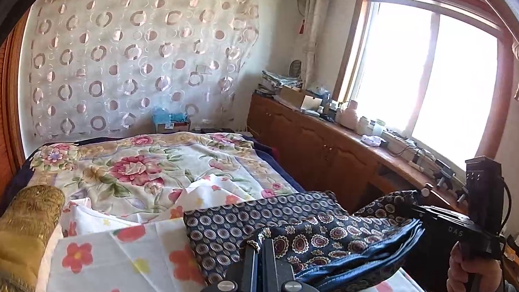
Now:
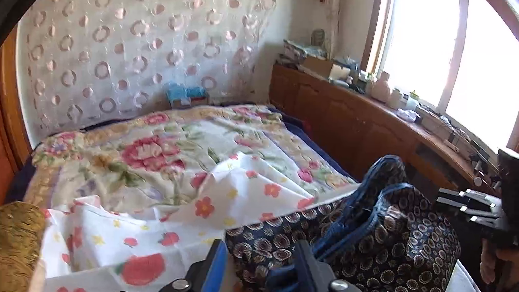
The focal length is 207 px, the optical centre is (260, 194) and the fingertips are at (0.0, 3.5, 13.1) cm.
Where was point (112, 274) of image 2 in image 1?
[111, 235]
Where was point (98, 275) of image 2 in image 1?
[101, 235]
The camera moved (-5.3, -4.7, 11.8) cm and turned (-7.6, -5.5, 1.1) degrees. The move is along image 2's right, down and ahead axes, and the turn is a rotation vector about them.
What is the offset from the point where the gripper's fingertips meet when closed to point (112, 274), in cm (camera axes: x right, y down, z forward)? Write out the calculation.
In image 1: (111, 235)
Lens distortion: too large to triangulate
Depth by eye ~ 15.1 cm
Right of the camera ~ -14.3 cm
Down from the camera ~ 7.7 cm
Offset = (right, down, depth) - fingertips = (-14.3, 7.7, 15.1) - (0.0, 3.5, 13.1) = (-14.3, 4.2, 2.0) cm
Between the fingers? no
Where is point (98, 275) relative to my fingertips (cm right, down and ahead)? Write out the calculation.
In image 1: (101, 235)
Lens distortion: too large to triangulate
Depth by eye ~ 14.5 cm
Right of the camera ~ -15.9 cm
Down from the camera ~ 7.9 cm
Offset = (right, down, depth) - fingertips = (-15.9, 7.9, 14.5) - (0.0, 3.5, 13.1) = (-15.9, 4.4, 1.4) cm
Between the fingers? no
